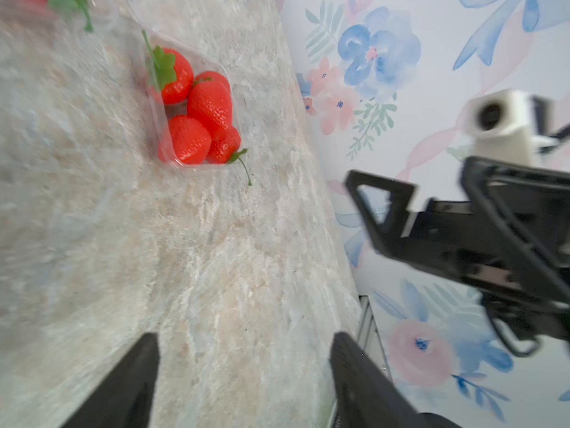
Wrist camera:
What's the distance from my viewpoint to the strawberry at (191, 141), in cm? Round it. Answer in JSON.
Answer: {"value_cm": 20}
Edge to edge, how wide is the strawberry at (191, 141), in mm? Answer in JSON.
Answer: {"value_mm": 30}
